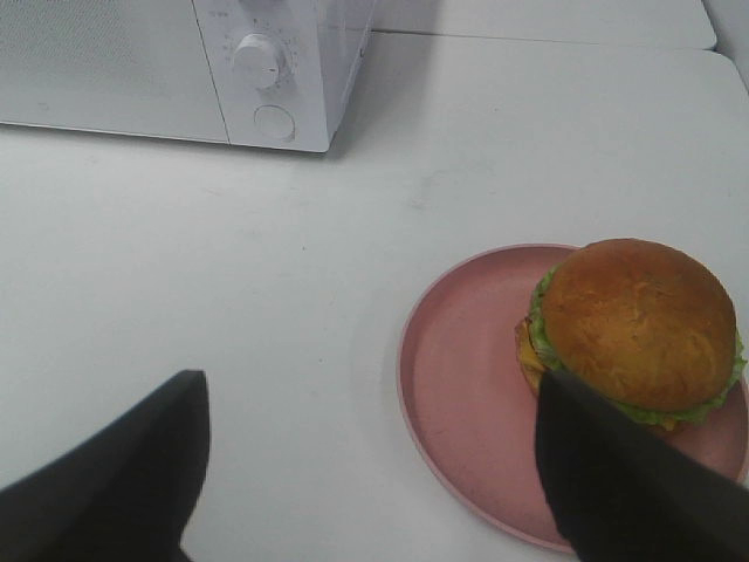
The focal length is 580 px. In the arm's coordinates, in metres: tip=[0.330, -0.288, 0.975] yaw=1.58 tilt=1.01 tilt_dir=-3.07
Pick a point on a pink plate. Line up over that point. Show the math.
Pink plate: pixel (468, 399)
Where the gripper would land: below the image
Gap right in the image ≈ 0.045 m
Gap up in the image ≈ 0.106 m
Image right, in the arm's axes = (cos(yaw), sin(yaw)) = (cos(1.58), sin(1.58)) = (-0.009, 1.000)
Image up, in the arm's axes = (-sin(yaw), cos(yaw)) = (-1.000, -0.009)
Move = gap right * image right + gap up * image up = 0.045 * (-0.009, 1.000) + 0.106 * (-1.000, -0.009) = (-0.106, 0.044) m
New position = tip + move = (0.330, -0.288) + (-0.106, 0.044) = (0.224, -0.244) m
Distance to move = sqrt((-0.106)^2 + 0.044^2) = 0.115 m
Lined up to begin with (within 0.02 m)? 0.115 >= 0.02, so no
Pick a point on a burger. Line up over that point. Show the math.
Burger: pixel (638, 322)
Where the gripper would land: below the image
Gap right in the image ≈ 0.122 m
Gap up in the image ≈ 0.102 m
Image right, in the arm's axes = (cos(yaw), sin(yaw)) = (cos(1.58), sin(1.58)) = (-0.009, 1.000)
Image up, in the arm's axes = (-sin(yaw), cos(yaw)) = (-1.000, -0.009)
Move = gap right * image right + gap up * image up = 0.122 * (-0.009, 1.000) + 0.102 * (-1.000, -0.009) = (-0.103, 0.121) m
New position = tip + move = (0.330, -0.288) + (-0.103, 0.121) = (0.227, -0.167) m
Distance to move = sqrt((-0.103)^2 + 0.121^2) = 0.159 m
Lined up to begin with (within 0.02 m)? 0.159 >= 0.02, so no
